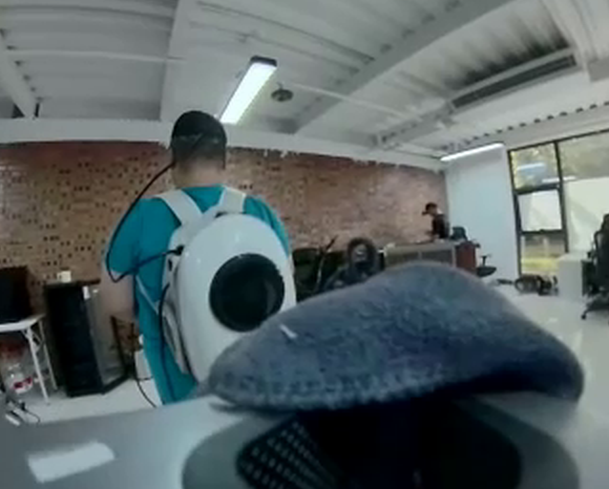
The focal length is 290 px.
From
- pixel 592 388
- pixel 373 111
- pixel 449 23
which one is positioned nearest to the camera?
pixel 592 388

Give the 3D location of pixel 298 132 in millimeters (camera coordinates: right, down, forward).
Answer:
(-121, -1532, 3870)

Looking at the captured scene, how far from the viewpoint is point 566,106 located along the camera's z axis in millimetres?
2776

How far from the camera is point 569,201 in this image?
3409mm

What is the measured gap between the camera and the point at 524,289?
3694 mm

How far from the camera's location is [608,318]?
6.484ft

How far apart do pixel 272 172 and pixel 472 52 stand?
2.746m

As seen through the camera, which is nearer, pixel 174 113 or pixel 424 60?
pixel 424 60

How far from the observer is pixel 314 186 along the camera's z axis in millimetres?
4057

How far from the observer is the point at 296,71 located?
263.8cm

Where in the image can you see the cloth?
(399, 339)

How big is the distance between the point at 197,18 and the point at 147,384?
3257mm

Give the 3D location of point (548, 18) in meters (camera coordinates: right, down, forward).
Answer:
(1.821, -1.861, 1.354)

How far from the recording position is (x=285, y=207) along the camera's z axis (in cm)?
386.8

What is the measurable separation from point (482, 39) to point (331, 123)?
2.355 m

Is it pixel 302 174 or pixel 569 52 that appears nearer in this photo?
pixel 569 52

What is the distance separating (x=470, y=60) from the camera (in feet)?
7.149

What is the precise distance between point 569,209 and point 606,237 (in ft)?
6.757
